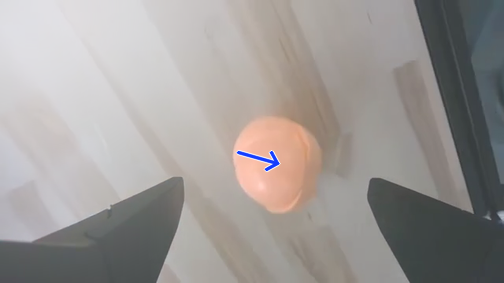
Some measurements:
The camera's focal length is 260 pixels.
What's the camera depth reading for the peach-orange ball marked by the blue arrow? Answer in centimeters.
14.4 cm
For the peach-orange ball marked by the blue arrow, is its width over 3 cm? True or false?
True
